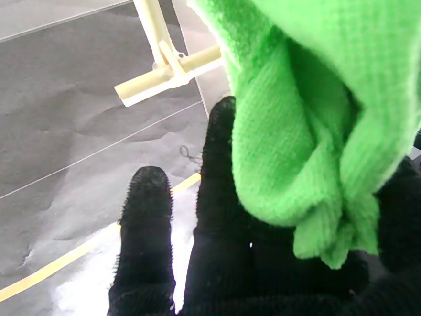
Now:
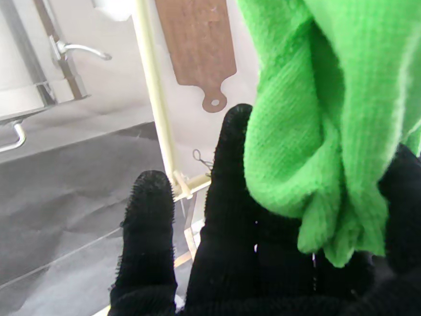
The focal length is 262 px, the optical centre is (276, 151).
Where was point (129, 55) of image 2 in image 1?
out of view
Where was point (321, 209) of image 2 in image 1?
moved
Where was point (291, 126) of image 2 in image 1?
moved
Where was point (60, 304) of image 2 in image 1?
[90, 205]
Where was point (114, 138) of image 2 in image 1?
[109, 18]
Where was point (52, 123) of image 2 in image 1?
out of view
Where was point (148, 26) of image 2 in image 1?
out of view
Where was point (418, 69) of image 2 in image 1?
moved
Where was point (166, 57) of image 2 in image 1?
out of view
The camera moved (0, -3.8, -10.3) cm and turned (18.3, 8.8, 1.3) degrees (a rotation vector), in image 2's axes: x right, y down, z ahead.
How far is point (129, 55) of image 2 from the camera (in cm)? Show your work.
In image 1: out of view, so can't triangulate
Depth ≈ 44.2 cm
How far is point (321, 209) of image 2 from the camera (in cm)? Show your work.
In image 1: it moved, so can't triangulate
Depth ≈ 7.5 cm
